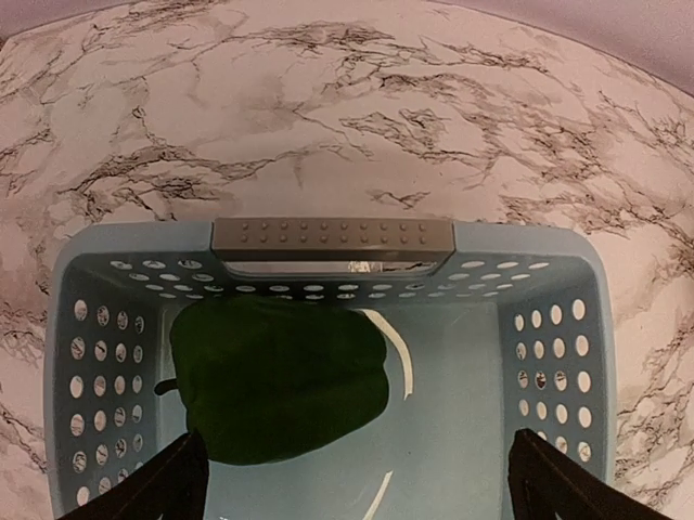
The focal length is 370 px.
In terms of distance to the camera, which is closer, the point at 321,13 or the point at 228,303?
the point at 228,303

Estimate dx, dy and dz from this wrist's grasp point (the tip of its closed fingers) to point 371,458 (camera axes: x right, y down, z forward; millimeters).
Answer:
(8, 46, 80)

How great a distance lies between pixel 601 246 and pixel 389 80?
0.194 metres

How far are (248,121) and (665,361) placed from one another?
1.151 ft

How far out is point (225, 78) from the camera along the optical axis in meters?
0.228

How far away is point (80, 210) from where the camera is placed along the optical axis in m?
0.194

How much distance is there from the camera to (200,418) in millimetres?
113

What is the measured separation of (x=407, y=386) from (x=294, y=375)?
8.0 centimetres

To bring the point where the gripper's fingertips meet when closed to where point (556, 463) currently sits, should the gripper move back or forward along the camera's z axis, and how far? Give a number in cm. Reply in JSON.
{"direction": "back", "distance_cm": 2.4}

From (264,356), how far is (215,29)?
267 mm

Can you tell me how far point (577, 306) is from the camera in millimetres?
131

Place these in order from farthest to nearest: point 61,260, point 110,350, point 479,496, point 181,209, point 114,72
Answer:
point 114,72 > point 181,209 > point 479,496 > point 110,350 > point 61,260

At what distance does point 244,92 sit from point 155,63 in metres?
0.090

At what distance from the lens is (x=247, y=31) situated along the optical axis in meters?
0.242

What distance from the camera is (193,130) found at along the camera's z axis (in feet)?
0.705

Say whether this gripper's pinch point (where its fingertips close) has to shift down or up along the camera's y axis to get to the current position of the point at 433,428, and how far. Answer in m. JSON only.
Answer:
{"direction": "down", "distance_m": 0.033}

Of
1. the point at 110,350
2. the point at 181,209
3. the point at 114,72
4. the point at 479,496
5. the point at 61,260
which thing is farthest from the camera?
the point at 114,72

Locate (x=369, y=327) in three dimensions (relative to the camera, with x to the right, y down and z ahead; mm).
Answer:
(6, 25, 152)

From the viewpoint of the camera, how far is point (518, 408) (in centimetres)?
16.8

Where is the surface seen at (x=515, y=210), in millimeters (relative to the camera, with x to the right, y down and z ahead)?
(105, -37, 221)

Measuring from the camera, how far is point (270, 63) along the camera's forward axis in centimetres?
23.5

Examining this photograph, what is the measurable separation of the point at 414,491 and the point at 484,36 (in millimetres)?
348

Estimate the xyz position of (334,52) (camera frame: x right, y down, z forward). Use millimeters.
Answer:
(-14, -161, 242)

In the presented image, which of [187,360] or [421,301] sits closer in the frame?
[187,360]

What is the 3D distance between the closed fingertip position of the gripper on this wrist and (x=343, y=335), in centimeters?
5.5

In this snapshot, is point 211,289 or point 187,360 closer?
point 187,360

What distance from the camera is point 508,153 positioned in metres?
0.232
